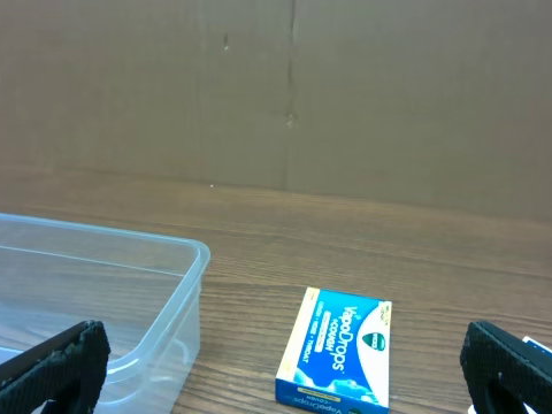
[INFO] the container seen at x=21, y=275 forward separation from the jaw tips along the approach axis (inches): 8.4
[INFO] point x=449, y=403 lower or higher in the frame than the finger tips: lower
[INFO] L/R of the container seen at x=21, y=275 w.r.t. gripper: left
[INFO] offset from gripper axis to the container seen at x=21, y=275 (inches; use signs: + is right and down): [-9.6, 5.2]
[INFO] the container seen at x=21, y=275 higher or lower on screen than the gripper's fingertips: higher
